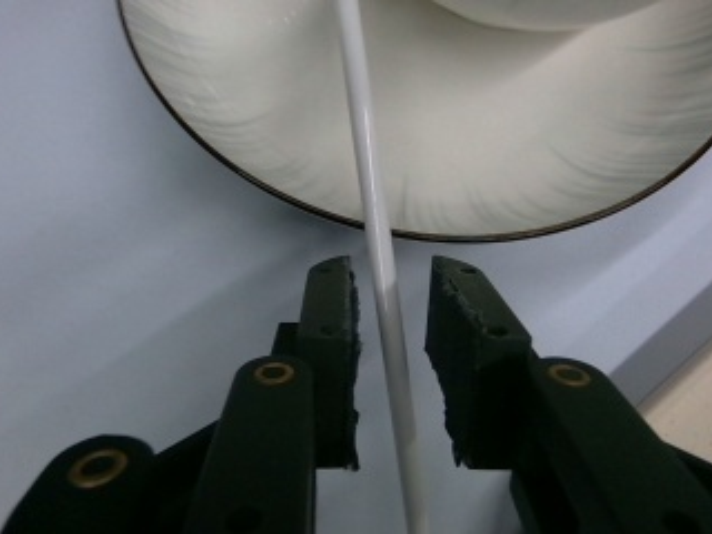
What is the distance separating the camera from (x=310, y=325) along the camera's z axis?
7.7 cm

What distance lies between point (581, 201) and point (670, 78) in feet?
0.174

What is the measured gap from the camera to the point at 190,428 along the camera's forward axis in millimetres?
134

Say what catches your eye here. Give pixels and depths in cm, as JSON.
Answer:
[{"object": "thin white chopstick", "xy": [368, 167], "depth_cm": 9.8}, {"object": "white plate", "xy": [499, 143], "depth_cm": 14.4}]

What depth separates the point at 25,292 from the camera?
142 millimetres

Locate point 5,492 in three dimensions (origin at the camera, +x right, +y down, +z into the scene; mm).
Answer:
(-96, 62, 130)

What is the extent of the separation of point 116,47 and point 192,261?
0.081 meters

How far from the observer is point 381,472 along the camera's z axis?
0.132m

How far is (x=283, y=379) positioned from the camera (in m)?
0.067

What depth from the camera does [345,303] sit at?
0.277ft

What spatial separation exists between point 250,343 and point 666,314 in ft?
0.401

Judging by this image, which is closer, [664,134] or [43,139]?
[664,134]

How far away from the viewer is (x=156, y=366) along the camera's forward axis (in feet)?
0.452

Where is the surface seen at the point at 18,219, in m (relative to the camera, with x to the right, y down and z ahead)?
(-0.104, -0.015, 0.147)

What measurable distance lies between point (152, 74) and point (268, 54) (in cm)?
4.2

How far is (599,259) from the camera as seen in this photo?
147mm
